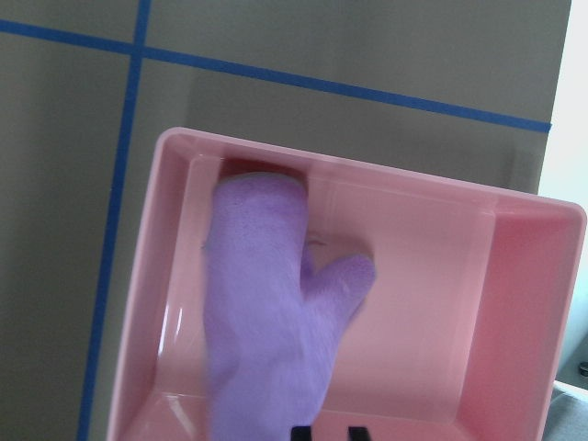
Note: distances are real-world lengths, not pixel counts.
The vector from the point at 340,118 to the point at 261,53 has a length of nine centimetres.
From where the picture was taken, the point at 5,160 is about thirty-six centimetres away.
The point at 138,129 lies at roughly thirty-seven centimetres from the camera.
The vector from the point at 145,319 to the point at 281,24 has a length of twenty-eight centimetres.
